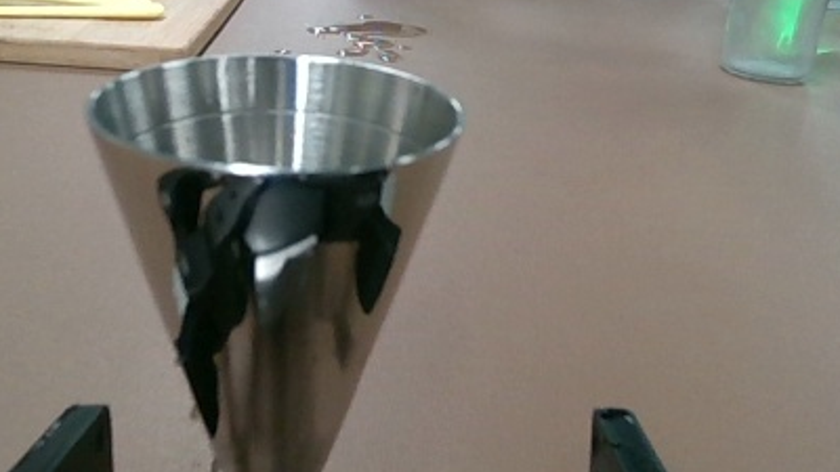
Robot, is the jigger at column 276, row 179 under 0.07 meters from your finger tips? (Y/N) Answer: N
